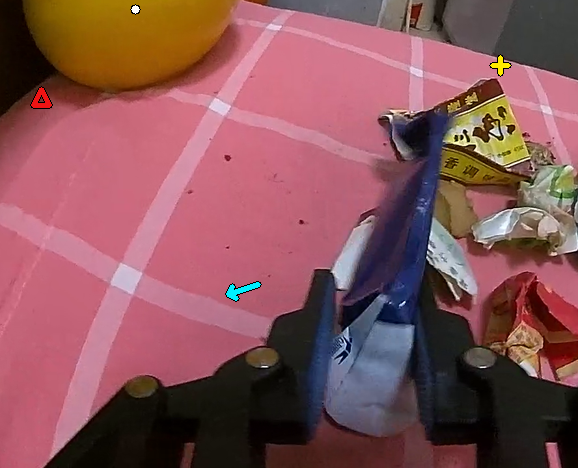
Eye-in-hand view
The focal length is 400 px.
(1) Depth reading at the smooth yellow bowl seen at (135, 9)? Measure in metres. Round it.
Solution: 0.15 meters.
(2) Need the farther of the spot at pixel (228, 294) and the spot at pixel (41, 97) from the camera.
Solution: The spot at pixel (41, 97).
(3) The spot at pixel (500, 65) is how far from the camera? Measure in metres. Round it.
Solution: 0.27 meters.
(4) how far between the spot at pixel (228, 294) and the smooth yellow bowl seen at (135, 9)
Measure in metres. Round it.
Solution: 0.13 meters.
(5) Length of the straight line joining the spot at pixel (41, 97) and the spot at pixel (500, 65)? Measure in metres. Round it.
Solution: 0.34 meters.
